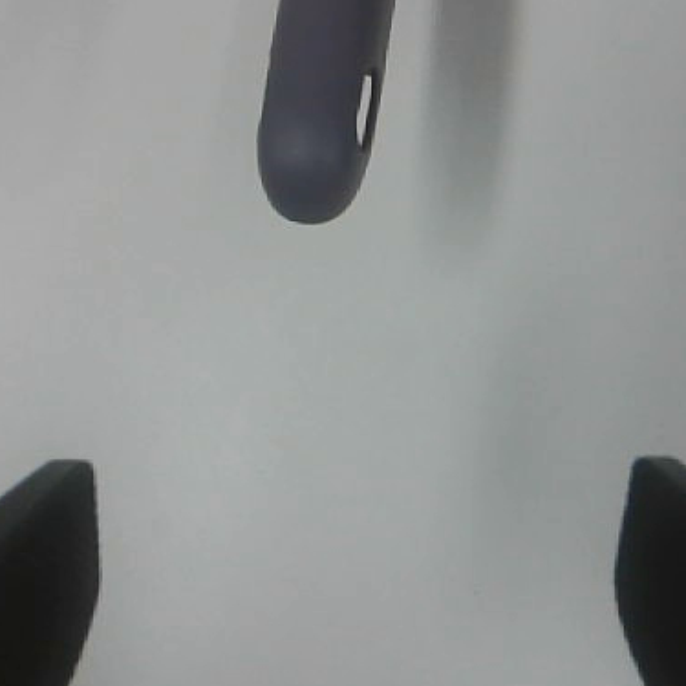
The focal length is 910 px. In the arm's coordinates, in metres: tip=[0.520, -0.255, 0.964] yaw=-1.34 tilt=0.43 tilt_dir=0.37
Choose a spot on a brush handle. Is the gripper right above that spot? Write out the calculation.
Brush handle: at (333, 17)
Going straight down, the gripper lands at: (381, 407)
Offset right in the image ≈ -0.010 m
Offset up in the image ≈ 0.105 m
Image right, in the arm's axes = (cos(yaw), sin(yaw)) = (cos(-1.34), sin(-1.34)) = (0.229, -0.973)
Image up, in the arm's axes = (-sin(yaw), cos(yaw)) = (0.973, 0.229)
Move = offset right × image right + offset up × image up = -0.010 × (0.229, -0.973) + 0.105 × (0.973, 0.229) = (0.100, 0.034) m
Goal = tip + move = (0.520, -0.255) + (0.100, 0.034) = (0.620, -0.221) m
Length of the move = √(0.100² + 0.034²) = 0.106 m
Lined up (within 0.02 m)? 0.106 ≥ 0.02, so no
